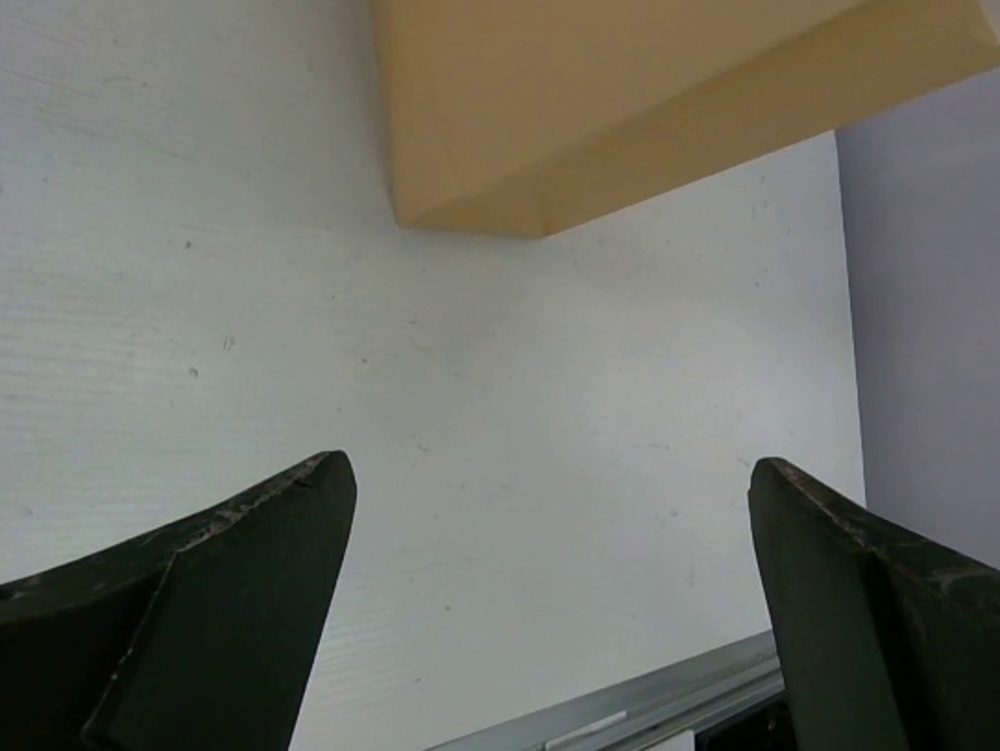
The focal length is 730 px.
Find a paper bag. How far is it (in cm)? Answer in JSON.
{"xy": [570, 78], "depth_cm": 28.3}
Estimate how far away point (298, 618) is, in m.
0.122
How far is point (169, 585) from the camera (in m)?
0.084
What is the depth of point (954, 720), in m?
0.069
